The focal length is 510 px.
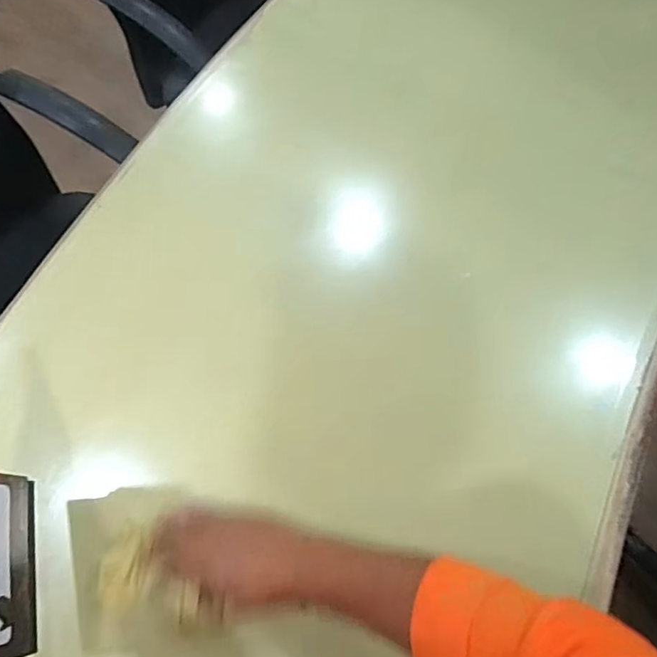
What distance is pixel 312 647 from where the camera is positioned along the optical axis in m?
0.54

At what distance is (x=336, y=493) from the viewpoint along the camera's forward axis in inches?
23.66

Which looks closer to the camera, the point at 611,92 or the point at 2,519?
the point at 2,519

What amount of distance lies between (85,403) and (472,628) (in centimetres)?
46.5

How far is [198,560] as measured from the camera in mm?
504

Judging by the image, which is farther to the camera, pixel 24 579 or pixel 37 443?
pixel 37 443

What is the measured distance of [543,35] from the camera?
995 mm

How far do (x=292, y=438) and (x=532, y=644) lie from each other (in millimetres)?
342

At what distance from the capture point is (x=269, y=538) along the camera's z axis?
1.635 feet

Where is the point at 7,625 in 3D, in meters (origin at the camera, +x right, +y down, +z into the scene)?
(-0.250, 0.230, 0.406)

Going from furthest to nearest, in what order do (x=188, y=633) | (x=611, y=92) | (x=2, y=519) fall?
1. (x=611, y=92)
2. (x=188, y=633)
3. (x=2, y=519)

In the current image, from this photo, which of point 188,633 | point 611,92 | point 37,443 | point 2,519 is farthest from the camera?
point 611,92

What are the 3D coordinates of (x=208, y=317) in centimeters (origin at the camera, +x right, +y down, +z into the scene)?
(-15.2, -1.5, 64.2)

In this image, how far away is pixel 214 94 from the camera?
75.3cm

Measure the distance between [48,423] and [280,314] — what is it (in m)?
0.29

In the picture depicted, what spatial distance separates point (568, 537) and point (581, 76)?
82.8cm

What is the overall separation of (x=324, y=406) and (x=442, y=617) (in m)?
0.29

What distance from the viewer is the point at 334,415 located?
630 mm

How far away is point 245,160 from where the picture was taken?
2.378 ft

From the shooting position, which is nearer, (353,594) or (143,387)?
(353,594)

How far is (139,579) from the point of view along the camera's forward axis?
51.4 centimetres

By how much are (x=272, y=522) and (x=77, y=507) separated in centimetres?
22.0

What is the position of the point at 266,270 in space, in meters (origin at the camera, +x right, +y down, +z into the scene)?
(-0.081, -0.075, 0.653)
